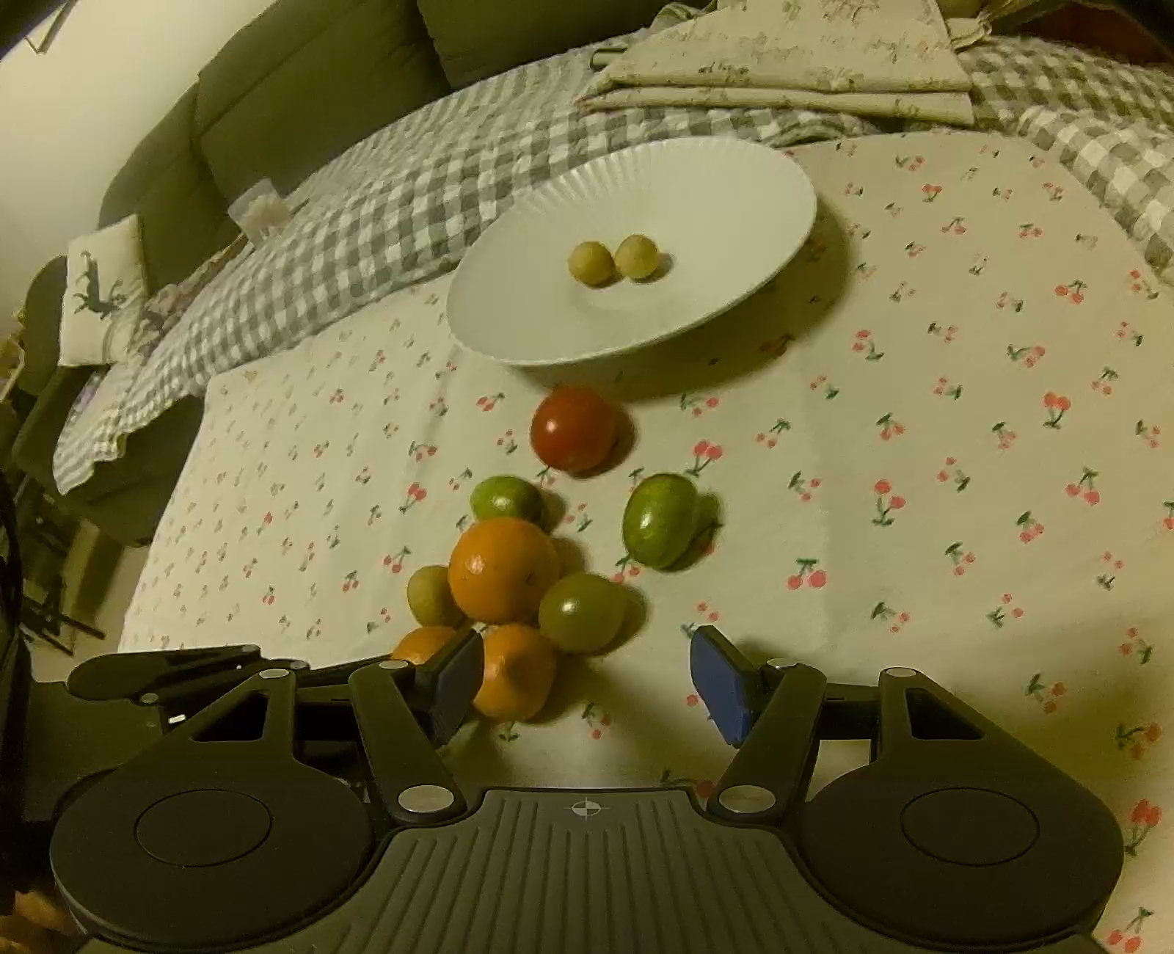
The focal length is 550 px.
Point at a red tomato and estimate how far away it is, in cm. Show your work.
Position in the image: (572, 428)
Edges: (554, 468), (593, 390)
Apparent span = √((593 − 554)² + (468 − 390)²) = 87 px
Real span ≈ 3.7 cm
Depth = focal length × real span ÷ apparent span = 550 × 3.7 ÷ 87 = 23.4 cm
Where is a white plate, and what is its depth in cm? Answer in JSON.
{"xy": [727, 210], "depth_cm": 27.2}
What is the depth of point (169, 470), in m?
0.705
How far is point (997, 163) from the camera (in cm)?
20.2
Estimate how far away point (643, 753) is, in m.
0.168
